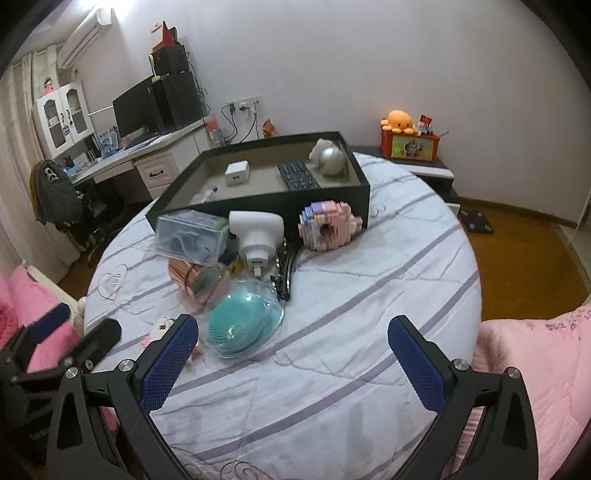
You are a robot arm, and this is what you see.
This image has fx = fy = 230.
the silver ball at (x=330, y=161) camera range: 33.3cm
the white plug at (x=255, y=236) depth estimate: 21.9cm
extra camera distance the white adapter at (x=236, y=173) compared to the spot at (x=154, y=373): 31.2cm
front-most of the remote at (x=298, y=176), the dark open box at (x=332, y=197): The dark open box
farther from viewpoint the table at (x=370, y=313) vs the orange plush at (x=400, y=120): The orange plush
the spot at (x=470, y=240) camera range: 110.9cm
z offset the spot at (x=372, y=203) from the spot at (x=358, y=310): 10.7cm
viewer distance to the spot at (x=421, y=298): 17.6cm
